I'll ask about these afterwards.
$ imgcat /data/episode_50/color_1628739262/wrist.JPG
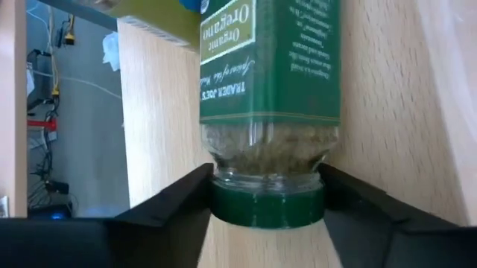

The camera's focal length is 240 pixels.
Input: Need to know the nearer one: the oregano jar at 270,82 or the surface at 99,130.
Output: the oregano jar at 270,82
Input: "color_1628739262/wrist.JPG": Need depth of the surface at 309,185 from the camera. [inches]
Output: 3.3 inches
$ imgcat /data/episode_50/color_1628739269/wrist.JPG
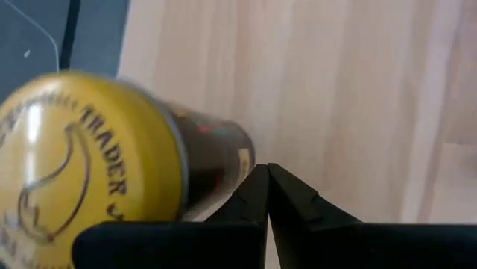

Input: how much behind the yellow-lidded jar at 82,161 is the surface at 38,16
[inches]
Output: 50.3 inches
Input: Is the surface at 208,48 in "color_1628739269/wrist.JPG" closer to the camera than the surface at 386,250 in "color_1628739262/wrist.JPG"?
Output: nope
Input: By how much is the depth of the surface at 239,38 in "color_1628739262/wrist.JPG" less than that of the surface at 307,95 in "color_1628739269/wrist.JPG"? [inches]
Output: 2.9 inches
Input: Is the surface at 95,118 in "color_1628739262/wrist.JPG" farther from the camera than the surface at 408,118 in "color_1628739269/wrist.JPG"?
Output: yep
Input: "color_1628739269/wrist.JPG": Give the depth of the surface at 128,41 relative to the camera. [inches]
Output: 6.8 inches
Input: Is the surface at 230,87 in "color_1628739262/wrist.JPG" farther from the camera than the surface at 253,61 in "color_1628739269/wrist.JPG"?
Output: nope
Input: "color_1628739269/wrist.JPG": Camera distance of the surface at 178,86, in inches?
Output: 6.4 inches
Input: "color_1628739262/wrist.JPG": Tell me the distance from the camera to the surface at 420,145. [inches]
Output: 3.4 inches
